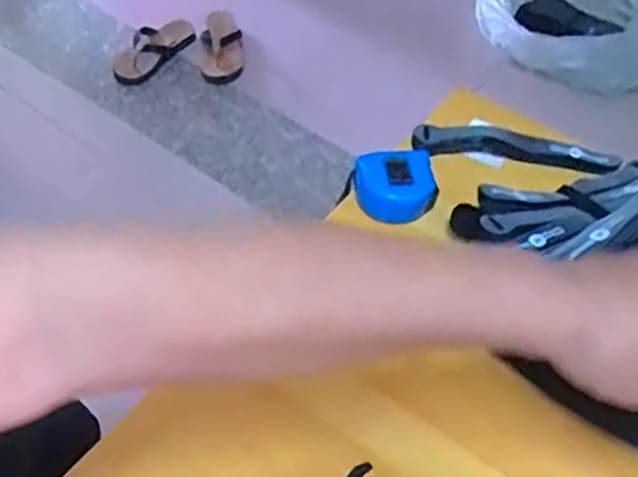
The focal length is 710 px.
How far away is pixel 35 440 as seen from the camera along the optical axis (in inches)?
22.16

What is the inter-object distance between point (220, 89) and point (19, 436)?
3.843ft

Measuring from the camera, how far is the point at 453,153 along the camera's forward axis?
2.447 ft

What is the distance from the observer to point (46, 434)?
0.57m

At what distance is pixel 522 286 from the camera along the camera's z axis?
1.091 feet

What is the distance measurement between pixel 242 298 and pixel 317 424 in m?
0.27

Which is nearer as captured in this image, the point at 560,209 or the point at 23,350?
the point at 23,350

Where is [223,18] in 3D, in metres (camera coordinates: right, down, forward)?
(-0.220, -0.491, 1.641)

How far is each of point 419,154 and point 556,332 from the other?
36.8cm

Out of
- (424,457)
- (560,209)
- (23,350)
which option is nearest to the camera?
(23,350)

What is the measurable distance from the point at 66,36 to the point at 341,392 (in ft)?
4.49

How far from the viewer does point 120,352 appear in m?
0.27

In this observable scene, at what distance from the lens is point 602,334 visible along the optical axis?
0.34 m

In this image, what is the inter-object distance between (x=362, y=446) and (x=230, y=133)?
1066 mm

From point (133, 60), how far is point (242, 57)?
0.828 ft

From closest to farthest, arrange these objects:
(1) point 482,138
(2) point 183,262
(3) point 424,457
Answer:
(2) point 183,262 < (3) point 424,457 < (1) point 482,138

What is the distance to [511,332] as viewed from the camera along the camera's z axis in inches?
13.28

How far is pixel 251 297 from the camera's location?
285 millimetres

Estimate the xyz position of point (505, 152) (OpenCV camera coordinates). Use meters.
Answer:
(0.181, -0.083, 0.749)

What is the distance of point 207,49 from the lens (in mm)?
1647

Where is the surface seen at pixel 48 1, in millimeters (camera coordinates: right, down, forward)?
(-701, -611, 1835)

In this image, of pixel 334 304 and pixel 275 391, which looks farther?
pixel 275 391
